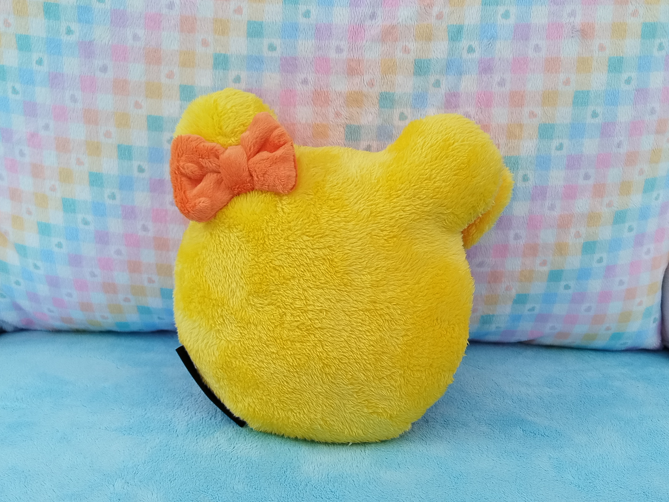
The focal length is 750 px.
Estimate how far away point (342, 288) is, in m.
0.425
